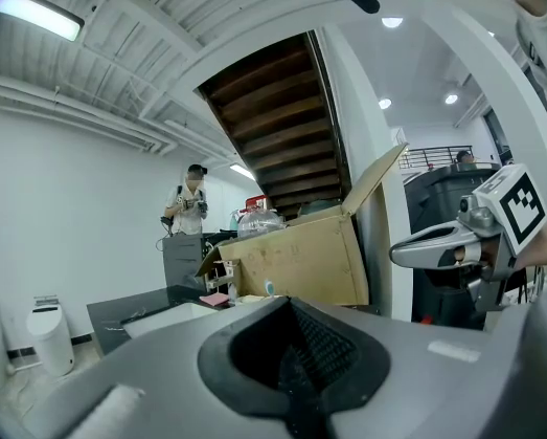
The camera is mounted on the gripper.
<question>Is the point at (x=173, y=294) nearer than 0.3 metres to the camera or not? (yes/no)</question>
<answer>No</answer>
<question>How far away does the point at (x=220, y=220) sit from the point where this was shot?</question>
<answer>About 3.15 metres</answer>
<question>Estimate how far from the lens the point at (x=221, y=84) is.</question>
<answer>About 1.38 metres</answer>
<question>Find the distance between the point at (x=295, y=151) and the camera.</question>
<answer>About 1.91 metres</answer>
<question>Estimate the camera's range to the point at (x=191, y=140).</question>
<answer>About 2.05 metres</answer>
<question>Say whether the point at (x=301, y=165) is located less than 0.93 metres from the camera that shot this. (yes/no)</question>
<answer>No</answer>
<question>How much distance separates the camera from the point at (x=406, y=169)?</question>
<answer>About 4.60 metres</answer>
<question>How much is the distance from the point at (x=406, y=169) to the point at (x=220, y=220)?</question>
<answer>About 6.48 metres</answer>
